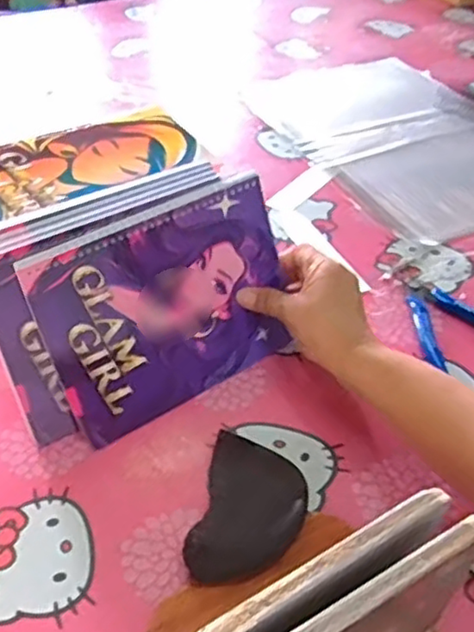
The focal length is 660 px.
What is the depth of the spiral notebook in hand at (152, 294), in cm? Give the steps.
Edges: (47, 350), (279, 258)
Actual size ~ 19.0 cm
Size in the image = sqrt((279 - 47)**2 + (350 - 258)**2) = 250 px
Distance from the camera = focal length * actual size / size in the image = 660 * 19.0 / 250 = 50.2 cm
